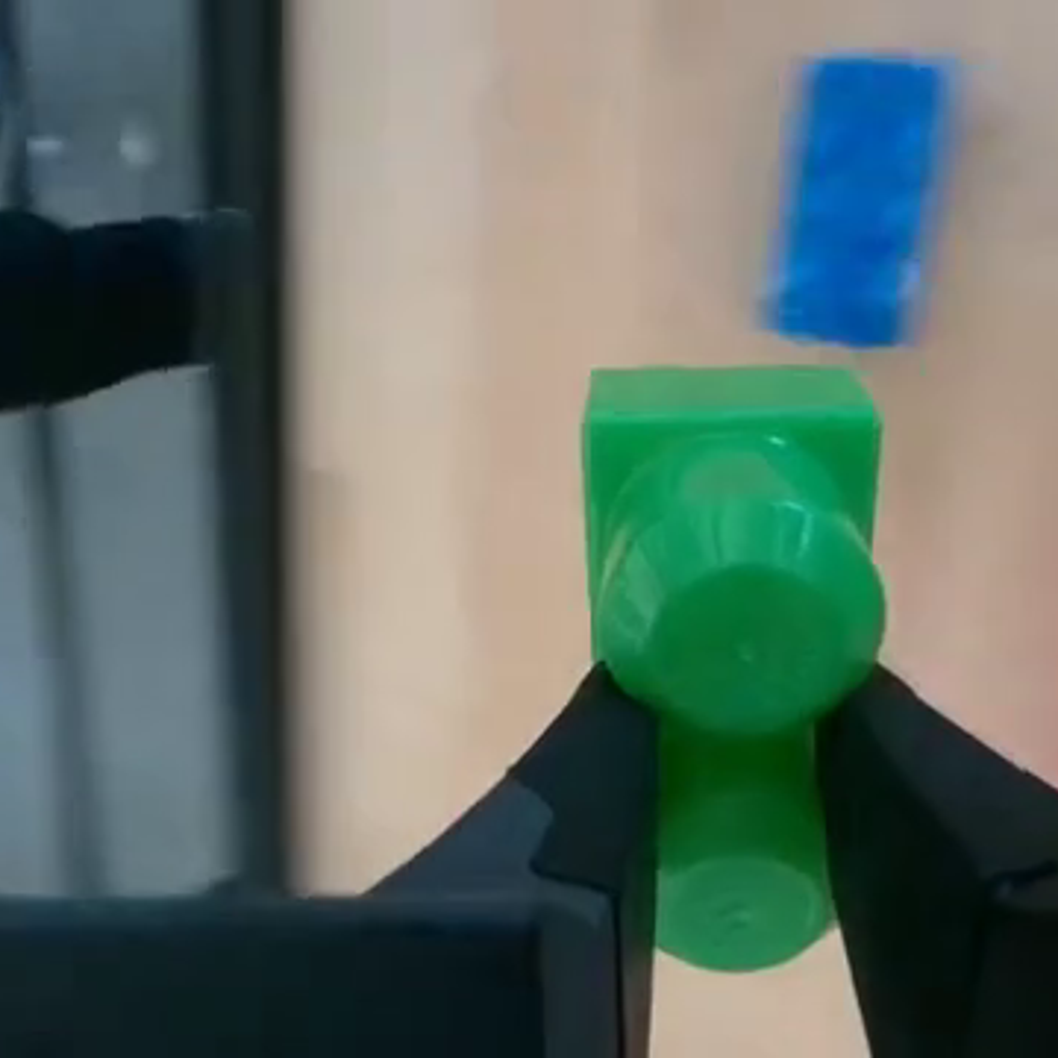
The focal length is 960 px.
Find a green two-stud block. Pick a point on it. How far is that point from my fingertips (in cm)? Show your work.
Where the fingertips would meet: pixel (733, 704), depth ≈ 11.0 cm
Green two-stud block: pixel (733, 451), depth ≈ 9.3 cm
Ahead = object depth - fingertip depth = 9.3 - 11.0 = -1.7 cm
Right of the fingertips ≈ -0.2 cm
Down from the fingertips ≈ -2.8 cm
Straight-line distance = √(ahead² + right² + down²) = √((-1.7)² + (-0.2)² + (-2.8)²) = 3.3 cm
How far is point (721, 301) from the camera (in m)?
0.256
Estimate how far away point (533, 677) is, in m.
0.298
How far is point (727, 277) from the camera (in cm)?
25.5
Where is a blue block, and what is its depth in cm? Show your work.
Pixel: (868, 148)
Edge pixels: (787, 188), (935, 209)
Apparent size = √((935 - 787)² + (209 - 188)²) = 149 px
Actual size ≈ 3.5 cm
Distance = focal length · actual size / apparent size = 960 · 3.5 / 149 = 22.6 cm
